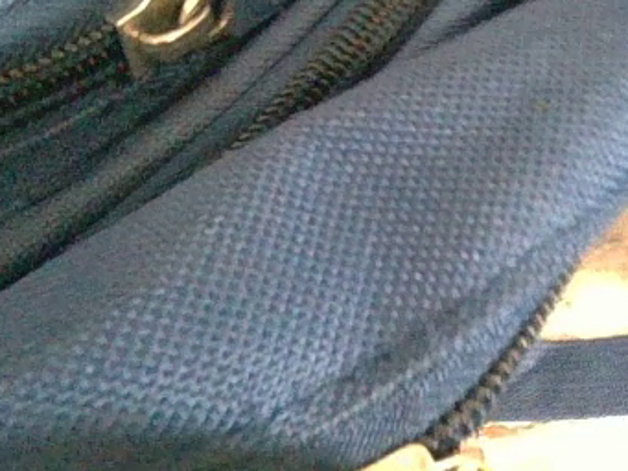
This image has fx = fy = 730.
Pick the nearer of the point at (396, 354) and the point at (592, 416).
The point at (396, 354)
Verify: the point at (336, 319) has smaller depth from the camera than the point at (527, 448).
Yes
Between the point at (527, 448) and the point at (396, 354), what's the distance, in cm? Don't use digits.
Thirteen centimetres
What's the distance to the point at (577, 304) from the camera position, in cm? Don't use digits.
Twenty-one centimetres
In this picture, how far from the camera is the point at (520, 151), in cm? Don't use digits.
Eight centimetres
how far the point at (592, 416) from the point at (336, 319)
(in cm) Don't use digits.
Fifteen centimetres
How far does the point at (371, 368) lie from the point of view of this shot, in cm? Don't use digits.
Eight centimetres
